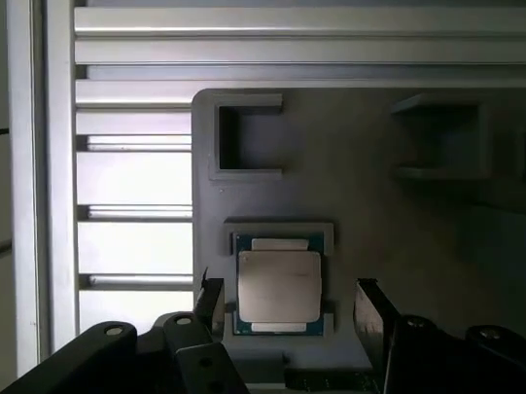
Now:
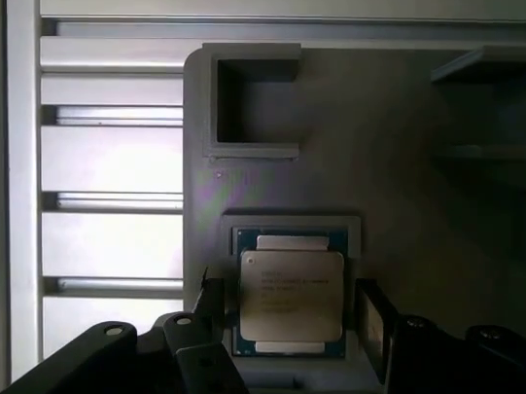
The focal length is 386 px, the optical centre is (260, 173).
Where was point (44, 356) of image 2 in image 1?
hidden
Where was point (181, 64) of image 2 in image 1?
[189, 101]
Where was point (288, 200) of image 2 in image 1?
[276, 210]
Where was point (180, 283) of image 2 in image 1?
[190, 278]
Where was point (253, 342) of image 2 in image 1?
[249, 324]
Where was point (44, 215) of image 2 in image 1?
[79, 224]
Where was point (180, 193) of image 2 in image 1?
[190, 205]
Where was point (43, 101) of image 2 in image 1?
[77, 132]
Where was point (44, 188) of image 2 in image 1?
[79, 202]
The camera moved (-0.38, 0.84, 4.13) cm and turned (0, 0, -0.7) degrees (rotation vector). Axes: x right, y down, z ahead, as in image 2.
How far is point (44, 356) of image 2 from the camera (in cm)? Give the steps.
Match in image 1: hidden, so can't triangulate
Estimated depth ~ 18.4 cm
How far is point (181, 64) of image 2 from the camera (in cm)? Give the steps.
Match in image 1: (189, 101)
Lens distortion: small
Corrected for the turn = (189, 101) rotated by (0, 0, 0.7) degrees = (190, 100)
Parallax in y = 100 - 64 = 36 px
Pixels from centre = 100 - 173 = -73 px
Depth = (focal length * move down - pixels from centre * move ahead) / parallax = (386 * 0.84 - (-73) * 4.13) / 36 = (324.24 - (-301.49)) / 36 = 625.73 / 36 = 17.4 cm
